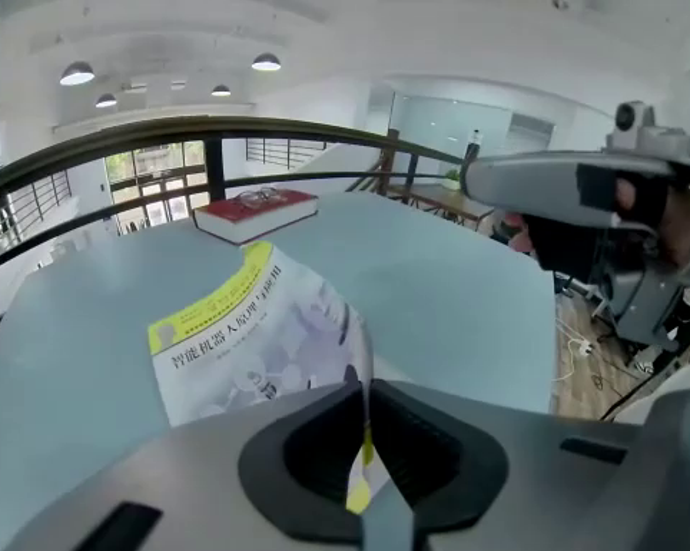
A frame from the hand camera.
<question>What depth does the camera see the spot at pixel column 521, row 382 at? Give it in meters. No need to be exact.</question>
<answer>0.19 m</answer>
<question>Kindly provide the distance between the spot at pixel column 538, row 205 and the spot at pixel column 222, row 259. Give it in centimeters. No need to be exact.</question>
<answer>42 cm</answer>
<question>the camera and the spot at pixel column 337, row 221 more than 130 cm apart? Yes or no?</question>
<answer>No</answer>
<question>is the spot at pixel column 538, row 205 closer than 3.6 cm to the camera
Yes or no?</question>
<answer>No</answer>
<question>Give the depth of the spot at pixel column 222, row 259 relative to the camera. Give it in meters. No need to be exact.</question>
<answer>0.36 m</answer>
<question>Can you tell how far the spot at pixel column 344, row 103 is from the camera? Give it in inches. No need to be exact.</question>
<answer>147 in</answer>
